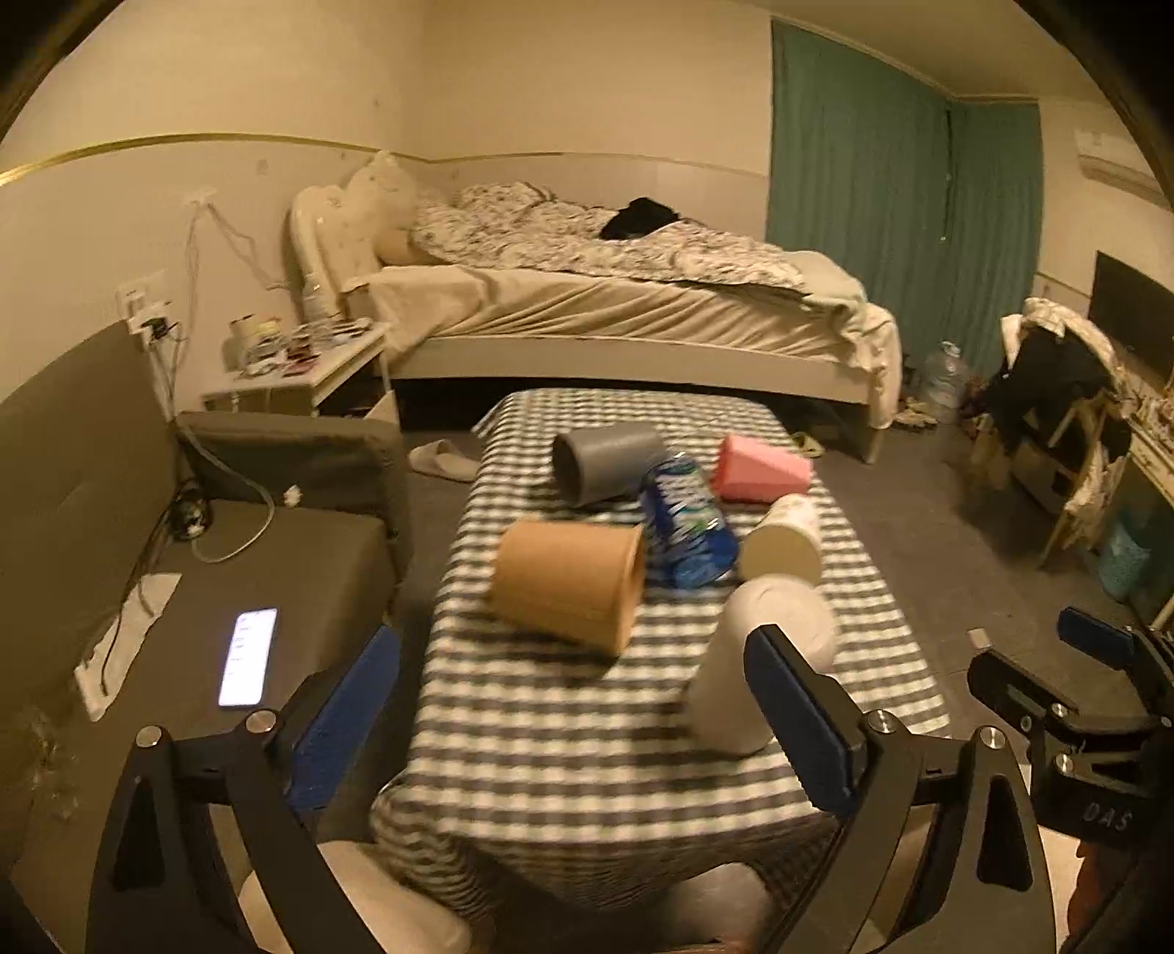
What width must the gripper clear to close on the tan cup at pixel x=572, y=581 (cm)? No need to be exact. 8 centimetres
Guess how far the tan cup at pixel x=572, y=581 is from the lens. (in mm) 271 millimetres
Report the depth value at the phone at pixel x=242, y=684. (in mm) 440 millimetres
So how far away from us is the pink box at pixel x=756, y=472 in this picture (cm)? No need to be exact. 42 centimetres
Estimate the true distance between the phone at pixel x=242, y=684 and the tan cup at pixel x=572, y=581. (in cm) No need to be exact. 50 centimetres
